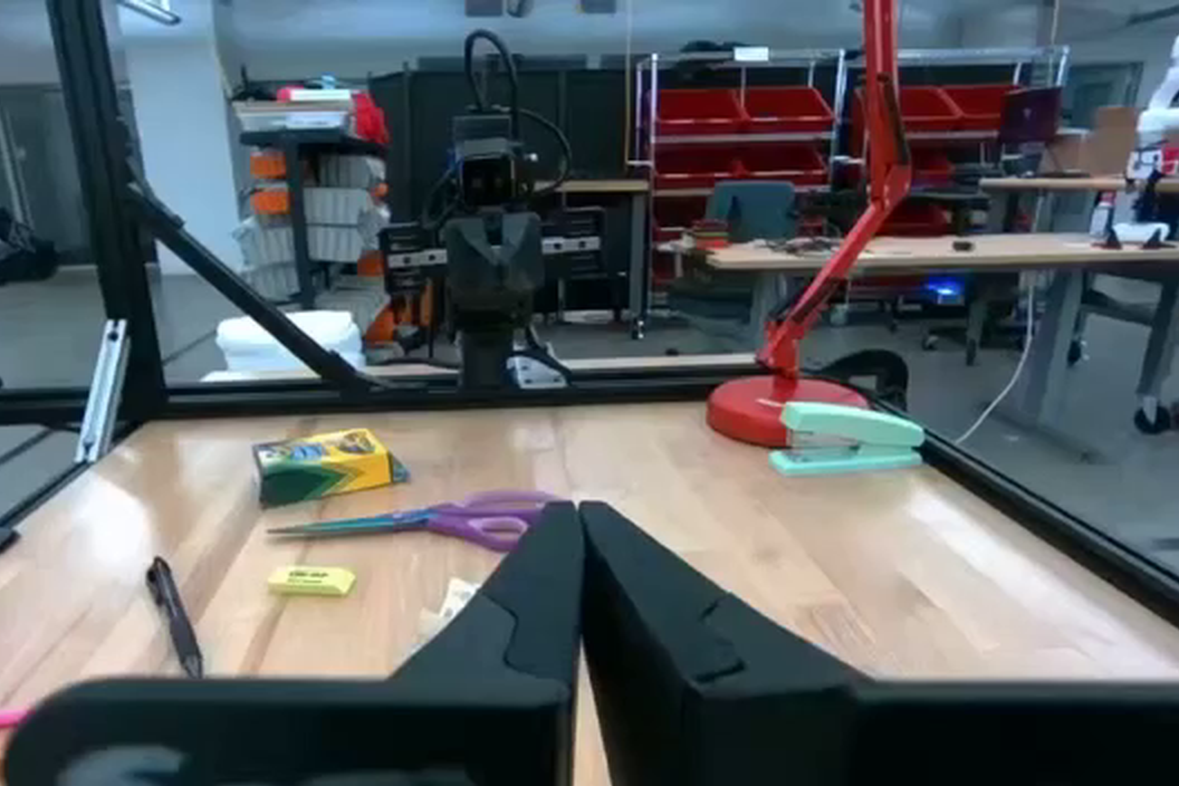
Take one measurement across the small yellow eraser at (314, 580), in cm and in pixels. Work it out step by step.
Actual size ≈ 5.3 cm
Endpoints: (269, 578), (351, 583)
Size in pixels = √((351 - 269)² + (583 - 578)²) = 82 px
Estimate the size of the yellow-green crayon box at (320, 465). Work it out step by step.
Actual size ≈ 10.3 cm
Endpoints: (260, 476), (392, 454)
Size in pixels = √((392 - 260)² + (476 - 454)²) = 134 px
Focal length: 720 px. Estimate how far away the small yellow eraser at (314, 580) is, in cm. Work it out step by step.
Distance = focal length × actual size / size in pixels = 720 × 5.3 / 82 = 46.5 cm
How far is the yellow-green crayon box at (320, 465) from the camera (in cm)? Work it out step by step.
Distance = focal length × actual size / size in pixels = 720 × 10.3 / 134 = 55.3 cm
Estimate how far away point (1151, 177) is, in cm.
263.2
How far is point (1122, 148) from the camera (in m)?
3.068
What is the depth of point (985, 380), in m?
3.468
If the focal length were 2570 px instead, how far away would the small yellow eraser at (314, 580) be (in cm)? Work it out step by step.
Distance = focal length × actual size / size in pixels = 2570 × 5.3 / 82 = 166.1 cm
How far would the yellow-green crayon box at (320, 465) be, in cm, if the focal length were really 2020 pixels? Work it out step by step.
Distance = focal length × actual size / size in pixels = 2020 × 10.3 / 134 = 155.3 cm
